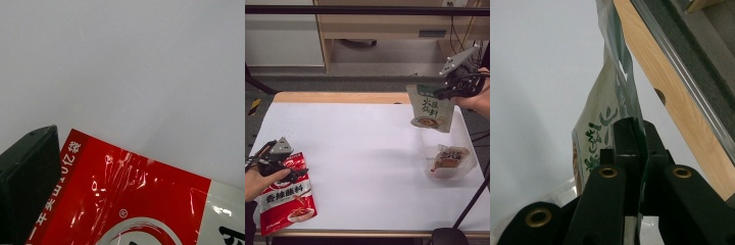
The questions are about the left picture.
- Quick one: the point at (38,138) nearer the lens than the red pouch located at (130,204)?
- yes
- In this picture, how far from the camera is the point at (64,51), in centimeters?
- around 21.9 centimeters
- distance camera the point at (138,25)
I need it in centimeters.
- around 22.1 centimeters
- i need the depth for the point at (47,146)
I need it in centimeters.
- around 8.4 centimeters
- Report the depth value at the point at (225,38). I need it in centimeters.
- around 20.0 centimeters
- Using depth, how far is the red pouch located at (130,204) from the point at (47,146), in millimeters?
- around 82 millimeters
